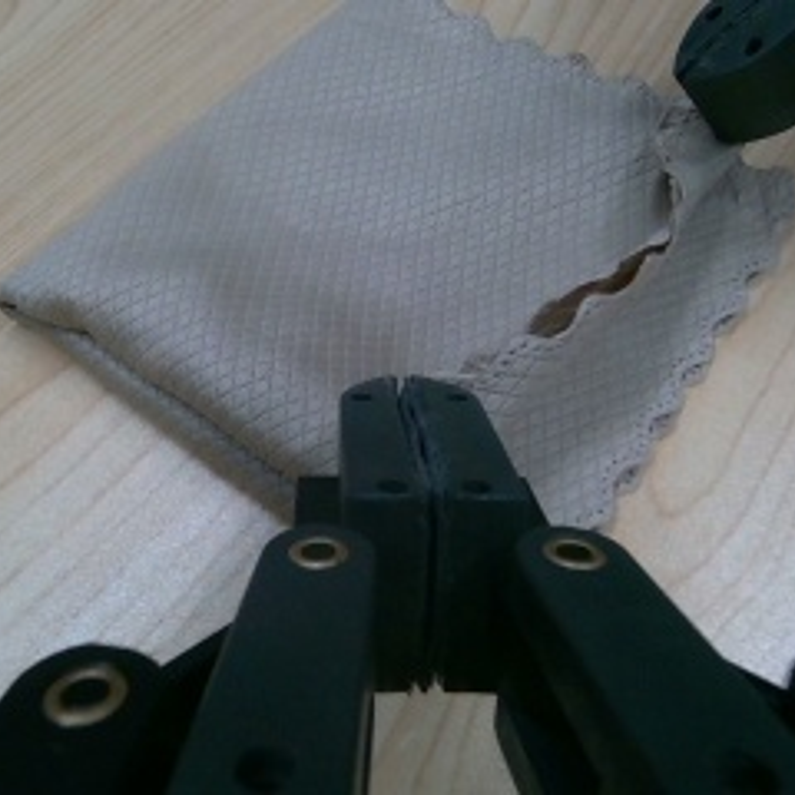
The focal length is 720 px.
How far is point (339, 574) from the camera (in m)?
0.070
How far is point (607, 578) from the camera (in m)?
0.068
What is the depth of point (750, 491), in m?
0.128
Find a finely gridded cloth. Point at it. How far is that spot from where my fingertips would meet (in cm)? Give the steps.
Where the fingertips would meet: pixel (392, 445), depth ≈ 11.4 cm
Finely gridded cloth: pixel (445, 210), depth ≈ 15.4 cm
Ahead = object depth - fingertip depth = 15.4 - 11.4 = 4.0 cm
Right of the fingertips ≈ 1.5 cm
Down from the fingertips ≈ -4.8 cm
Distance = √(ahead² + right² + down²) = √(4.0² + 1.5² + (-4.8)²) = 6.4 cm
